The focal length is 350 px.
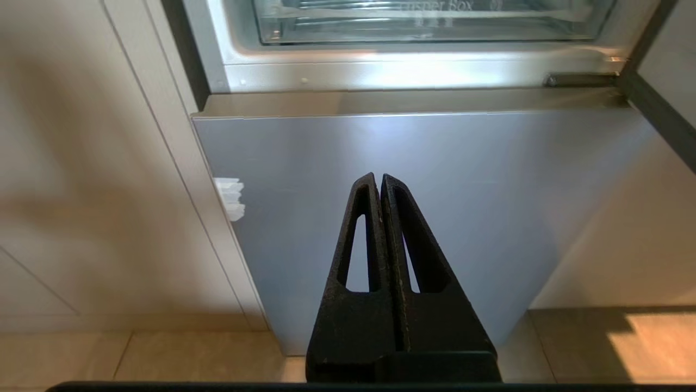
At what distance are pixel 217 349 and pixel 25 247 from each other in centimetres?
51.5

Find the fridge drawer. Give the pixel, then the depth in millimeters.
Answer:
(429,27), 456 millimeters

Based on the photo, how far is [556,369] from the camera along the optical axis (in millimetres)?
936

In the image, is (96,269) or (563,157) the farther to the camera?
(96,269)

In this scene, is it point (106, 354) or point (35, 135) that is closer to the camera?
point (35, 135)

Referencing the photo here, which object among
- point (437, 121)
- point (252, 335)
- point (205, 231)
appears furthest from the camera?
point (252, 335)

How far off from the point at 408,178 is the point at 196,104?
33.0 cm

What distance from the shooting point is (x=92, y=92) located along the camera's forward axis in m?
0.491

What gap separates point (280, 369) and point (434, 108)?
0.826 metres

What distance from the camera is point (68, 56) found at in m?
0.455

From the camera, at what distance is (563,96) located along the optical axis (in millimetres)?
456

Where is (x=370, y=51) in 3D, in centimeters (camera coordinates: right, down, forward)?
(2.7, -18.9, 45.3)

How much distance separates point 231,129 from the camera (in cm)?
44.7

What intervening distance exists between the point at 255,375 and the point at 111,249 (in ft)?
1.603

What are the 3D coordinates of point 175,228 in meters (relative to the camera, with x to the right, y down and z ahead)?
(-0.352, 0.065, 0.702)

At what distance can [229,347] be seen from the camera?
984 millimetres

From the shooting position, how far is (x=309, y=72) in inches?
18.34

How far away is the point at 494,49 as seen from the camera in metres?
0.452
